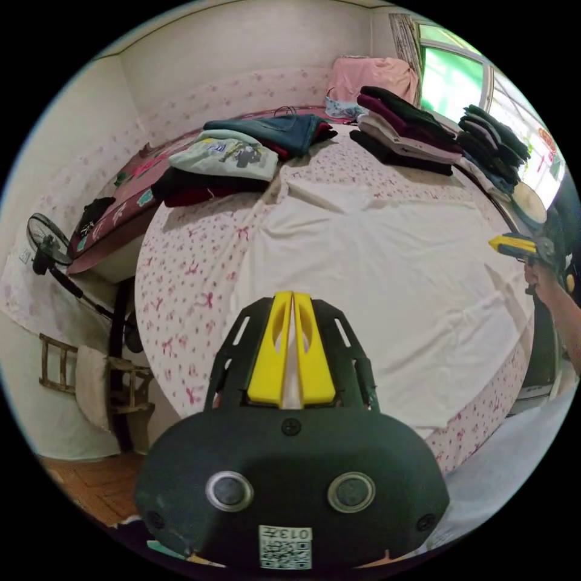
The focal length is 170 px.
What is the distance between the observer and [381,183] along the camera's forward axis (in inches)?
13.01

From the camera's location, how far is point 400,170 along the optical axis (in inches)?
14.25

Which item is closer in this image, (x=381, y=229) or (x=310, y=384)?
(x=310, y=384)

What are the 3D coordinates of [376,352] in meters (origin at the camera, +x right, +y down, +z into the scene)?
(0.102, 0.071, 0.186)

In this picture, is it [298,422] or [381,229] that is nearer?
[298,422]

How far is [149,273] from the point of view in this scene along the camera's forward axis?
26.9 cm

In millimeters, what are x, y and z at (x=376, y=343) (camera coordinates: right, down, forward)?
(104, 61, 191)

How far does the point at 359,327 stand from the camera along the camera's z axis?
0.660 ft

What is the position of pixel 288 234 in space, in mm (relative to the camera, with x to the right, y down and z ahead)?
(-7, -98, 270)

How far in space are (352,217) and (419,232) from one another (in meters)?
0.139

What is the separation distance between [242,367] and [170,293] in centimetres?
25.7

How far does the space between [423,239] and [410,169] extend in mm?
338

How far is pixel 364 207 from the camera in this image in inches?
11.41

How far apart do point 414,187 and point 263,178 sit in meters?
0.386

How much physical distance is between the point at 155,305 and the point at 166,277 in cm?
5.5

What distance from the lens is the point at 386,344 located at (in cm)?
18.9

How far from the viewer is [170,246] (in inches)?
11.45

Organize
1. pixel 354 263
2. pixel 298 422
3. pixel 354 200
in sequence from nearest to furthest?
pixel 298 422
pixel 354 263
pixel 354 200

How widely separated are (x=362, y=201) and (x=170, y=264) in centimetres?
39.6

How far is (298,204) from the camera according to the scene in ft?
0.992

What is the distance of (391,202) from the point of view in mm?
298

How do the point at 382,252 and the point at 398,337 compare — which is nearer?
the point at 398,337

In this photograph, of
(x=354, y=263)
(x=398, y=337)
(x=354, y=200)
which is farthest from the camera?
(x=354, y=200)
